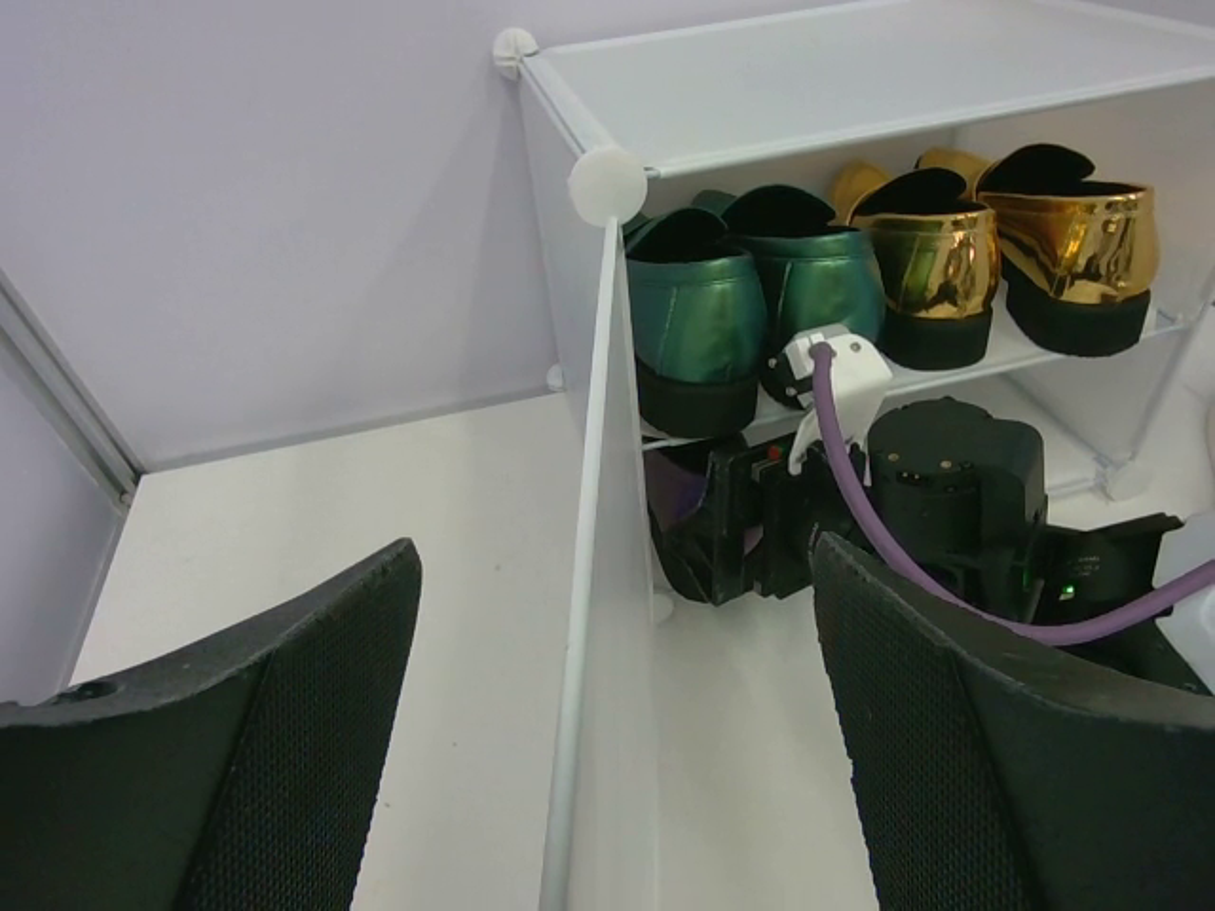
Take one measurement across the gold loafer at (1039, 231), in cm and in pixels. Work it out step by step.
Actual size ≈ 14.2 cm
Edges: (1036, 145), (1044, 346)
Apparent size = √((1044 − 1036)² + (346 − 145)²) = 201 px
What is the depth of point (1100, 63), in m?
0.422
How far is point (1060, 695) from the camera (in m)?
0.071
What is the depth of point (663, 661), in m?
0.522
